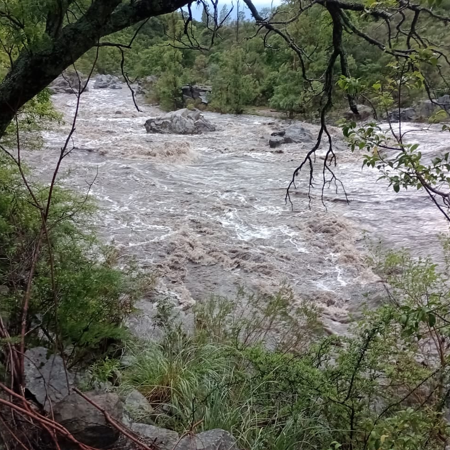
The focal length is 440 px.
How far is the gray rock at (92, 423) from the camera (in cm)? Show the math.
Edge pixels: (53, 416), (123, 416)
True size ≈ 33.9 cm
Size in pixels = 123 - 53 = 70 px
Depth = focal length × true size / size in pixels = 440 × 33.9 / 70 = 213.1 cm
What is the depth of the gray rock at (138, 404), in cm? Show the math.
Edge pixels: (130, 390), (152, 423)
True size ≈ 27.9 cm
Size in pixels = √((152 - 130)² + (423 - 390)²) = 40 px
Depth = focal length × true size / size in pixels = 440 × 27.9 / 40 = 306.9 cm
